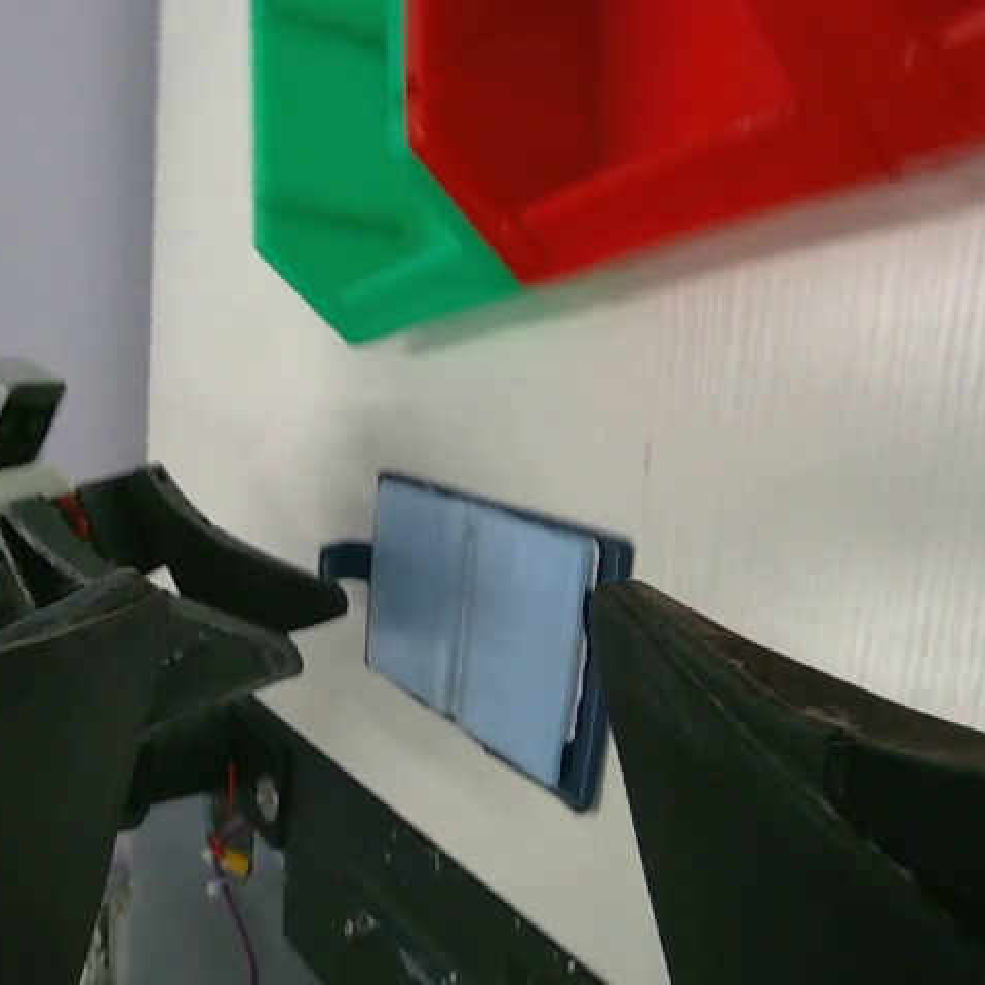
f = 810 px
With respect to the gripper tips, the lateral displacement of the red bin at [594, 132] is 7.3cm right.
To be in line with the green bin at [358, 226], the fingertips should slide 1.4cm left.
